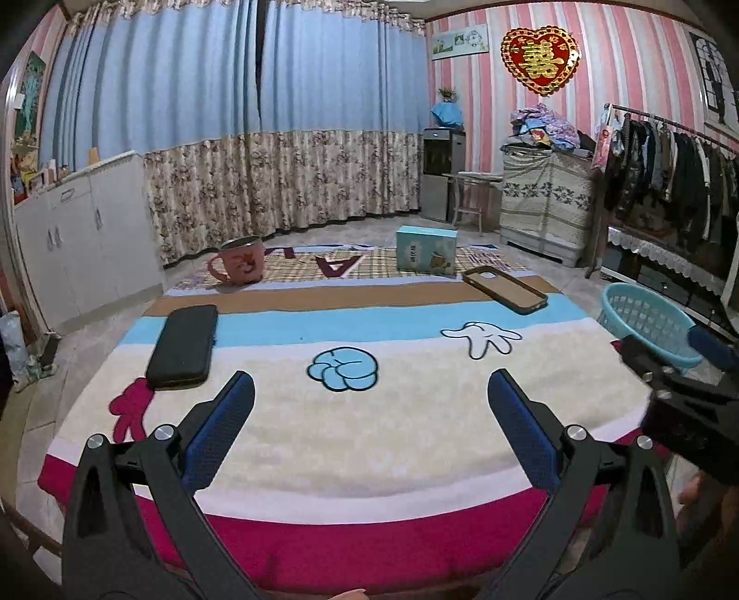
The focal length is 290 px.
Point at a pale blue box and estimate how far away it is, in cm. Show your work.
Position in the image: (424, 249)
Opposite edges: (396, 247), (455, 253)
Size in the image = √((455 − 396)² + (253 − 247)²) = 59 px
Real size ≈ 10.6 cm
Distance from the camera = focal length × real size / size in the image = 290 × 10.6 / 59 = 52.1 cm
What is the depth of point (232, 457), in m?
0.180
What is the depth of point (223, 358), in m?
0.293
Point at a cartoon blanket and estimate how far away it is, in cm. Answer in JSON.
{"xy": [370, 469], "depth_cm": 18.0}
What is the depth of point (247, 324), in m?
0.356
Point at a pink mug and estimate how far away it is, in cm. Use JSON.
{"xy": [242, 255], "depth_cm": 43.9}
